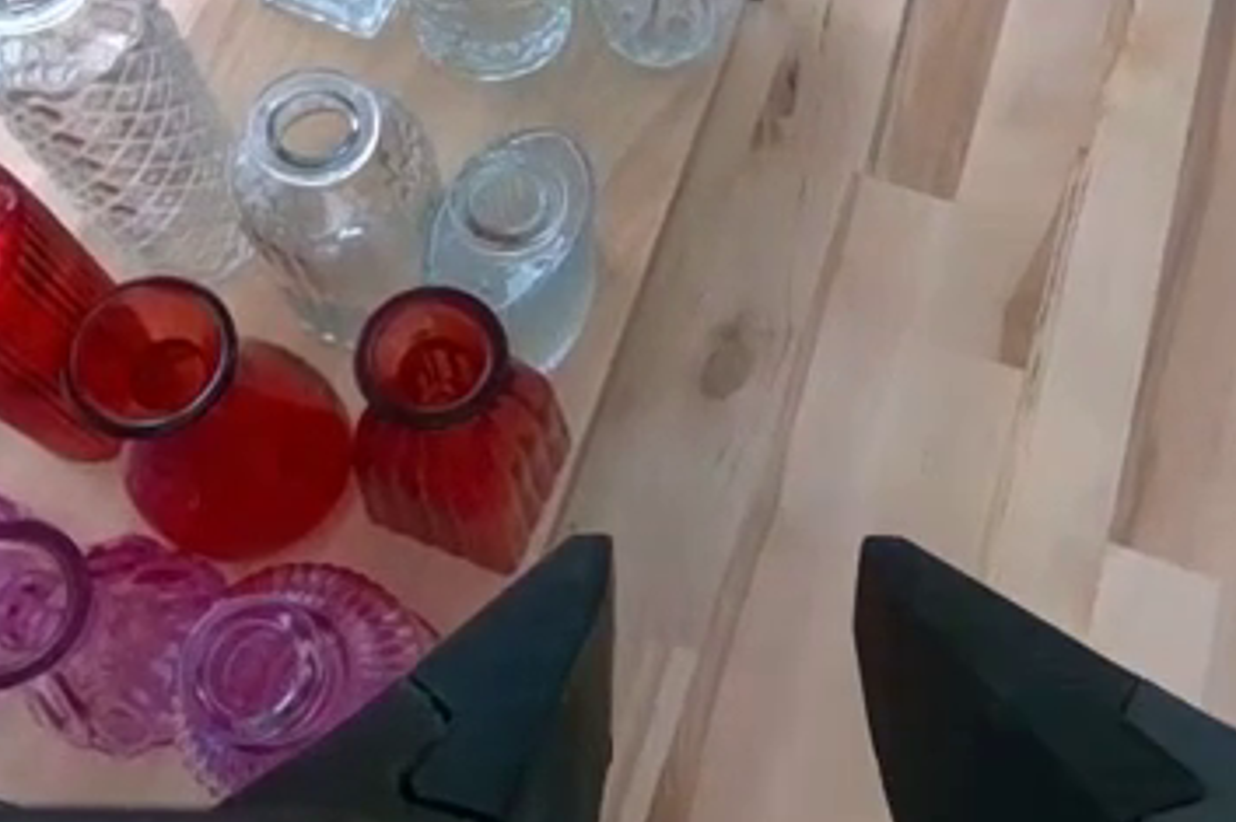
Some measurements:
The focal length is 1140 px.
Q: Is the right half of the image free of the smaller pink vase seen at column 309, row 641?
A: Yes
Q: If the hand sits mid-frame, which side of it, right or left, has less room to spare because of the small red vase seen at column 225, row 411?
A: Left
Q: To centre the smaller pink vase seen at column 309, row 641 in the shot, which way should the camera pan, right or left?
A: Left
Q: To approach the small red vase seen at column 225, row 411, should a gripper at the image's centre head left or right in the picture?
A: Left
